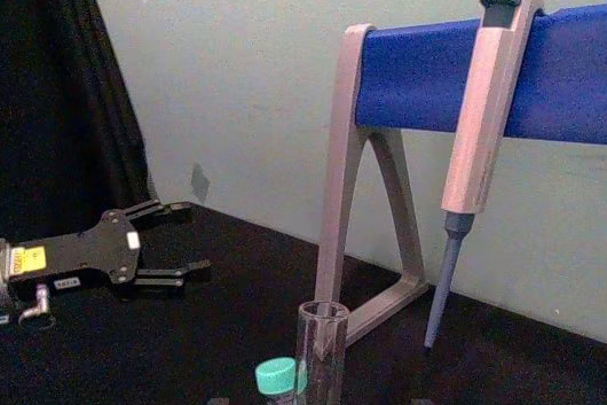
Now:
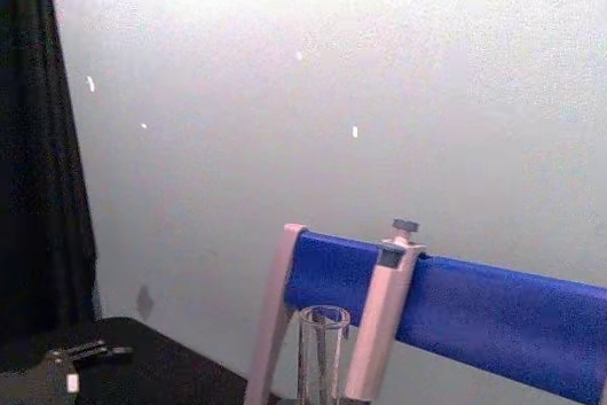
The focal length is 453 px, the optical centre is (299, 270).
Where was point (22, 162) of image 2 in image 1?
[50, 46]
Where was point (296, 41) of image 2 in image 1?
out of view
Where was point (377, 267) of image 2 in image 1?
[481, 32]
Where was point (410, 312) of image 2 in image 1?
[523, 96]
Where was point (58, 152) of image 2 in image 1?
[84, 28]
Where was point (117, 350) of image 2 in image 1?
[175, 207]
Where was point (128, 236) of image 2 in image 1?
[172, 112]
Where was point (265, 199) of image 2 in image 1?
[316, 26]
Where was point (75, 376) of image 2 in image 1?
[134, 234]
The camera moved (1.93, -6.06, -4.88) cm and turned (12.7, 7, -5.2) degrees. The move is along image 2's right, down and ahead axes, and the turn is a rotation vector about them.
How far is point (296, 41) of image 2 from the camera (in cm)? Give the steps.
Same point in image 1: out of view, so can't triangulate
Estimated depth ≈ 51.2 cm
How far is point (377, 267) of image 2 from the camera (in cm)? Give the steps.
Same point in image 1: (481, 32)
Lens distortion: small
Without the rotation = (481, 32) rotated by (-12.7, -7, 5.2) degrees = (422, 168)
Shift in y = 168 - 267 = -99 px
Pixels from centre = 168 - 270 = -102 px
Depth = (focal length · move down - pixels from centre · move ahead) / shift = (453 · (-6.06) - (-102) · (-4.88)) / (-99) = (-2745.18 - 497.76) / (-99) = -3242.94 / (-99) = 32.8 cm
